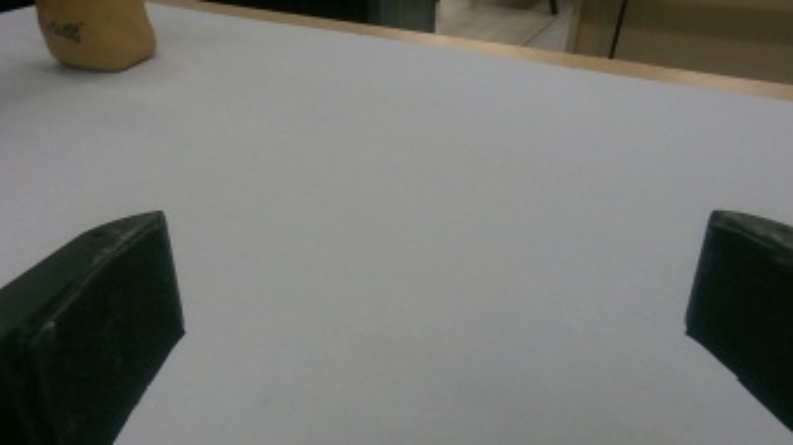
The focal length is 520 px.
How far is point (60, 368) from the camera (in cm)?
6.0
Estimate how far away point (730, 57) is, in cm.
134.0
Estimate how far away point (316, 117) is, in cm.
34.8
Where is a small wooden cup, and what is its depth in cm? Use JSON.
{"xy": [95, 15], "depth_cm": 39.2}
